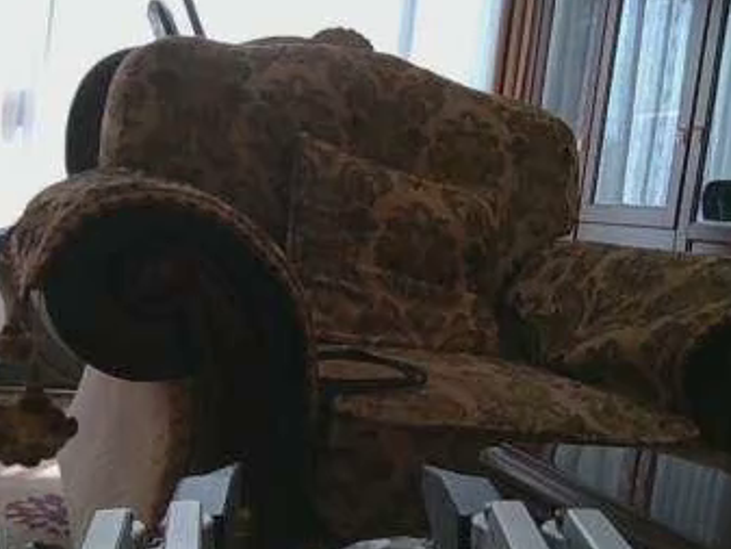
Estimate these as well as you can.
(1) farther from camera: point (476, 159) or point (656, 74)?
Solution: I'd go with point (656, 74).
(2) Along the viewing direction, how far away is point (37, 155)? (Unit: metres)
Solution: The camera is 3.05 m from point (37, 155).
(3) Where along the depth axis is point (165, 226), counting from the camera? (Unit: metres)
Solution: Looks like 0.88 m.
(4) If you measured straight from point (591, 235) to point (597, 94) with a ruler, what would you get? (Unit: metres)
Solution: The distance is about 0.53 m.
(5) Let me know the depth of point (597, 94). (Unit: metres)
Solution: Maybe 3.28 m.
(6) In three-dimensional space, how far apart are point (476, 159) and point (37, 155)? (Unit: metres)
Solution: About 1.97 m apart.
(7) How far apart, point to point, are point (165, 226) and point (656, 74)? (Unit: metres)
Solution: About 2.59 m apart.
